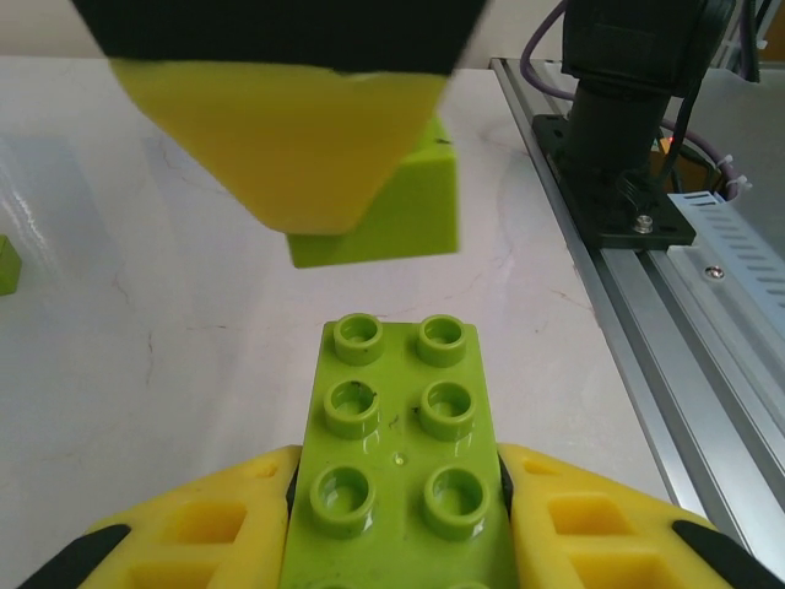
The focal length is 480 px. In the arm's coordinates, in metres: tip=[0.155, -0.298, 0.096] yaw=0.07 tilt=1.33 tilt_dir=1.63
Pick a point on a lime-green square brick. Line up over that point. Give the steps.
Lime-green square brick: at (9, 258)
Where the gripper would land: (401, 473)
Error right in the picture ≈ -0.215 m
Error up in the picture ≈ 0.167 m
Picture right, in the arm's axes = (cos(yaw), sin(yaw)) = (cos(0.07), sin(0.07)) = (0.998, 0.070)
Picture up, in the arm's axes = (-sin(yaw), cos(yaw)) = (-0.070, 0.998)
Move = error right · picture right + error up · picture up = -0.215 · (0.998, 0.070) + 0.167 · (-0.070, 0.998) = (-0.226, 0.152) m
Target = tip + move = (0.155, -0.298) + (-0.226, 0.152) = (-0.071, -0.146) m
Distance to move = √((-0.226)² + 0.152²) = 0.272 m
Lined up before moving (within 0.02 m)? 0.272 ≥ 0.02, so no
